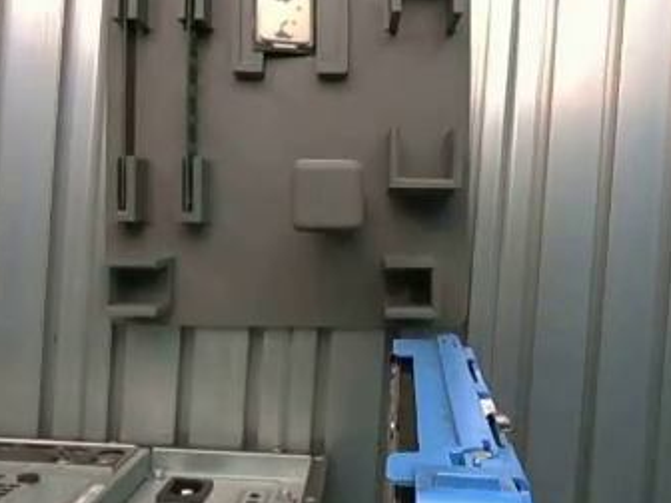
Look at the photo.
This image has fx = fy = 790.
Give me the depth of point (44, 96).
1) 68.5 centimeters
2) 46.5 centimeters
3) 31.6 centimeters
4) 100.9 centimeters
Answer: 2)
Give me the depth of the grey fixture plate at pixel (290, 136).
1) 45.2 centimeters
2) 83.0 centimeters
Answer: 1)
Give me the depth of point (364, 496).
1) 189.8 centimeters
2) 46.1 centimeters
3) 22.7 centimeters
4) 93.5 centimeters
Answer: 2)
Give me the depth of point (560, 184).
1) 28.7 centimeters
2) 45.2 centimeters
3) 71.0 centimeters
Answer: 2)
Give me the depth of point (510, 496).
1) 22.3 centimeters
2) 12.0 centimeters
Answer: 2)
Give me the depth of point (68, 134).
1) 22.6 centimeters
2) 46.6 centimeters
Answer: 2)
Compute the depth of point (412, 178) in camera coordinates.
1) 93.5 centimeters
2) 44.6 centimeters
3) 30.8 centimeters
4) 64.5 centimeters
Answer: 2)
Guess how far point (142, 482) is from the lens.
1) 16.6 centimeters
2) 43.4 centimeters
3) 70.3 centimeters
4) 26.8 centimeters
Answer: 2)
